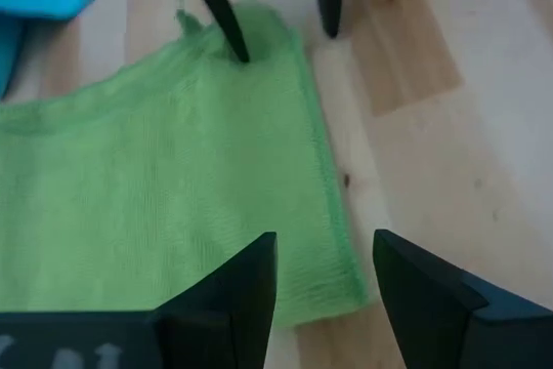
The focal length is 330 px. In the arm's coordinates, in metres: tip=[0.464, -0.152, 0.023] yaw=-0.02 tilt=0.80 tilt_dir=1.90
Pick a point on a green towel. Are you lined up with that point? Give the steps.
Green towel: pixel (136, 173)
Going straight down, the gripper lands at: (337, 257)
Error right in the image: about -0.104 m
Error up in the image: about 0.050 m
Image right, in the arm's axes = (cos(yaw), sin(yaw)) = (cos(-0.02), sin(-0.02)) = (1.000, -0.020)
Image up, in the arm's axes = (-sin(yaw), cos(yaw)) = (0.020, 1.000)
Move = error right * image right + error up * image up = -0.104 * (1.000, -0.020) + 0.050 * (0.020, 1.000) = (-0.103, 0.052) m
Target = tip + move = (0.464, -0.152) + (-0.103, 0.052) = (0.361, -0.100) m
Distance to move = sqrt((-0.103)^2 + 0.052^2) = 0.115 m
Lined up (within 0.02 m)? 0.115 >= 0.02, so no
